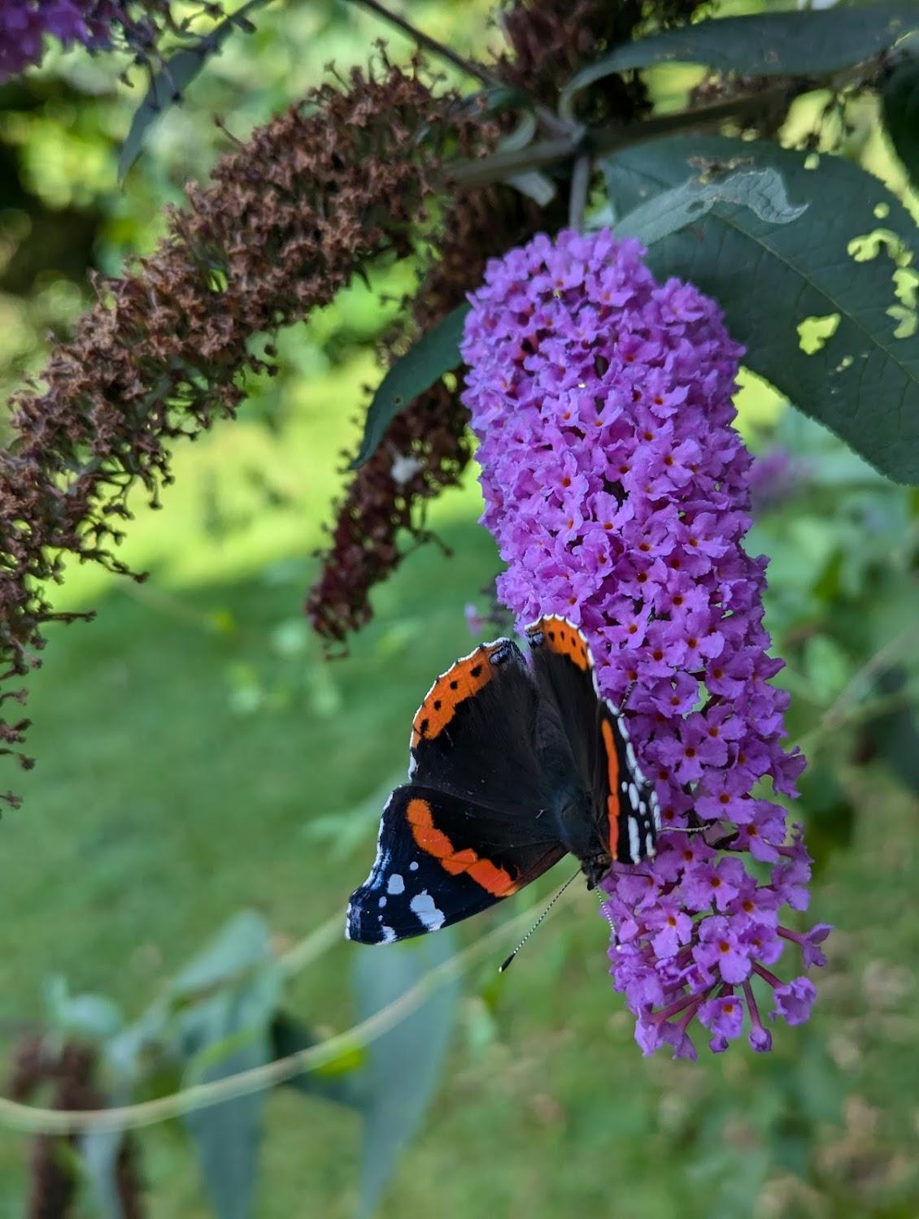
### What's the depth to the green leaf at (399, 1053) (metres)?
0.490 m

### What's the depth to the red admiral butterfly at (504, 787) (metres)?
0.342 m

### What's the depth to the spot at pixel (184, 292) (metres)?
0.328 m

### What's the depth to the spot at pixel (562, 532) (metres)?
0.300 m

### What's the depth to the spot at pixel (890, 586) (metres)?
0.547 m

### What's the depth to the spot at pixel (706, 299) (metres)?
0.319 m

